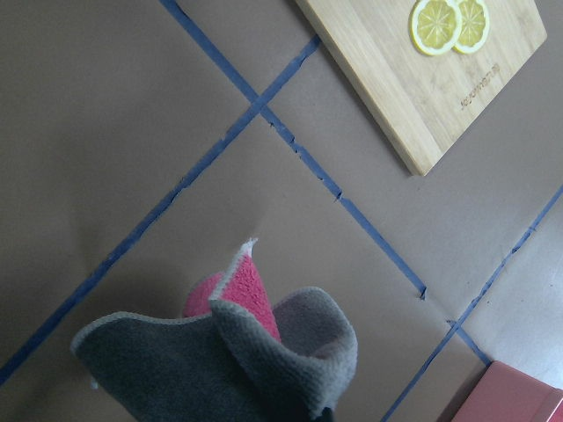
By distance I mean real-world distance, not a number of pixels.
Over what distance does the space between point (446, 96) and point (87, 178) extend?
36.1 centimetres

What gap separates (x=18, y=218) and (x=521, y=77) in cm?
55.0

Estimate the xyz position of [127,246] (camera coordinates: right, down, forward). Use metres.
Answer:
(-0.131, 0.028, 0.347)

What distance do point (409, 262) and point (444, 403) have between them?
0.762 feet

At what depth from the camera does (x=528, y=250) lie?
1.869 ft

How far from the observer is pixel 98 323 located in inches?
8.46

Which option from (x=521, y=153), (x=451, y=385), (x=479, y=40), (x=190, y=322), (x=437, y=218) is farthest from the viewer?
(x=451, y=385)

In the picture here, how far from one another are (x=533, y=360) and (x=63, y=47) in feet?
2.42

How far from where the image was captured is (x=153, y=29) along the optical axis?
12.67 inches

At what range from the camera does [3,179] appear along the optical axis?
301 millimetres

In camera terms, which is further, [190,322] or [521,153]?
[521,153]

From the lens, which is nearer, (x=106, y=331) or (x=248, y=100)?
(x=106, y=331)

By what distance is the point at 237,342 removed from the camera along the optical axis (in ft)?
0.57

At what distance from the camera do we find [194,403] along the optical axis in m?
0.19

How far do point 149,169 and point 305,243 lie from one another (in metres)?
0.17

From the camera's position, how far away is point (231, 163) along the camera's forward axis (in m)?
0.37

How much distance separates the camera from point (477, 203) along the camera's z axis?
1.669 ft

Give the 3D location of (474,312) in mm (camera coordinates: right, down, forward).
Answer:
(259, 133, 550)

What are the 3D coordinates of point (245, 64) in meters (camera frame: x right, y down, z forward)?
(-0.031, -0.130, 0.357)

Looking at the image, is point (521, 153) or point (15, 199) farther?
point (521, 153)

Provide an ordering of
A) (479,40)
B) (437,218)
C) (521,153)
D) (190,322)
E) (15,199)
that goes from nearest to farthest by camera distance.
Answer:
(190,322)
(15,199)
(479,40)
(437,218)
(521,153)

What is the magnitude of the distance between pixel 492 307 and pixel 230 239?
39.8 cm

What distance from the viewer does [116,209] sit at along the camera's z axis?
1.108ft
